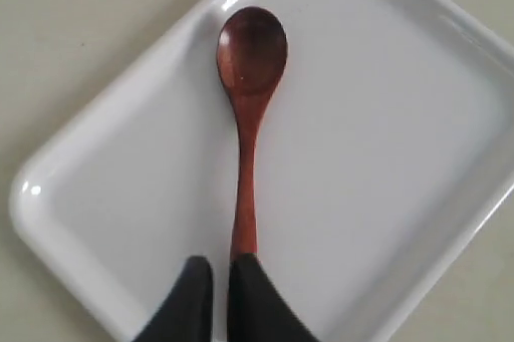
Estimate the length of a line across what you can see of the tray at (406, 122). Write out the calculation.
Real size ≈ 19.2 cm
Edges: (147, 51), (428, 288)
Size in the image = √((428 - 147)² + (288 - 51)²) = 368 px
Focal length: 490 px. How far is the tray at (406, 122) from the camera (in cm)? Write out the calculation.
Distance from the camera = focal length × real size / size in the image = 490 × 19.2 / 368 = 25.6 cm
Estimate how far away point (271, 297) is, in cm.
9.4
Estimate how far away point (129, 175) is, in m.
0.268
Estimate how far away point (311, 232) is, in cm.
26.0
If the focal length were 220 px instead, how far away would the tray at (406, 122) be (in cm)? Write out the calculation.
Distance from the camera = focal length × real size / size in the image = 220 × 19.2 / 368 = 11.5 cm
